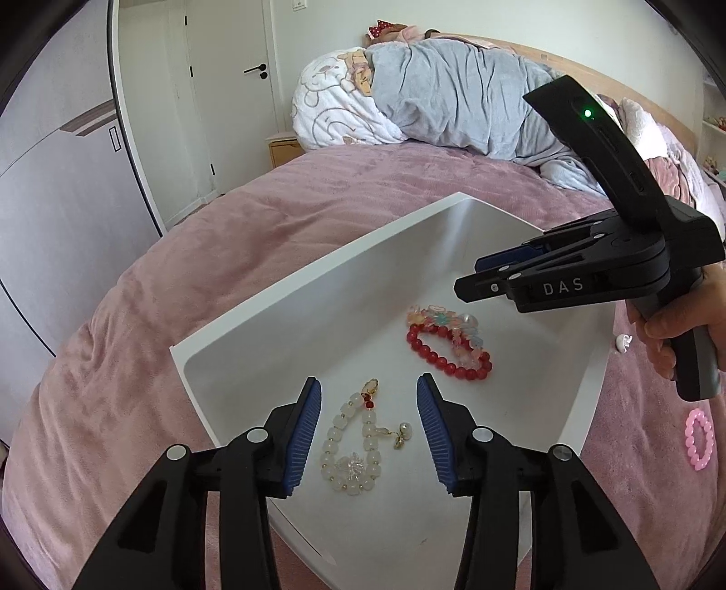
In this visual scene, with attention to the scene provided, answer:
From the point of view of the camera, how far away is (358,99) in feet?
2.049

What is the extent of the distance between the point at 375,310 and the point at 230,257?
0.210 metres

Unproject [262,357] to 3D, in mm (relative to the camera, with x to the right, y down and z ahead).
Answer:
(-63, 27, 163)

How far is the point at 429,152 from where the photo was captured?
0.705 m

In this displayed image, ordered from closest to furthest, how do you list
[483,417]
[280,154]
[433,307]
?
[483,417] < [433,307] < [280,154]

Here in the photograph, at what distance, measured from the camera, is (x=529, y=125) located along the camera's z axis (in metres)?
0.578

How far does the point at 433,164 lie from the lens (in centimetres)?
62.0

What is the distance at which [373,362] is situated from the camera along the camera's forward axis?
0.238 metres

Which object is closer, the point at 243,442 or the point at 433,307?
the point at 243,442

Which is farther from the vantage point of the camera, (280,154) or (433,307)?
(280,154)

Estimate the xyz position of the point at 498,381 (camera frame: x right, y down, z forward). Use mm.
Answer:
(117, 60, 221)

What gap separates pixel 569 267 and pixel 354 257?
0.417ft

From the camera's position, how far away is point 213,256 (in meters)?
0.312

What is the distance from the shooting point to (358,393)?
211 millimetres

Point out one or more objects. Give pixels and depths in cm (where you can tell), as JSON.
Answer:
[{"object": "pink blanket", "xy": [227, 236], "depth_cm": 34.1}, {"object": "grey quilt", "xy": [463, 100], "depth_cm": 60.1}, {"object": "white tray", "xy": [254, 313], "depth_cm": 14.3}, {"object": "pink bracelet", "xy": [701, 438]}, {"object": "white door", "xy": [227, 82]}, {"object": "white bead bracelet", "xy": [352, 447]}]

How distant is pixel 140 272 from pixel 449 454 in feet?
1.332

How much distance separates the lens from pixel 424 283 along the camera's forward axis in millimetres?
274

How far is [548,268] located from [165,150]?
2.423 m
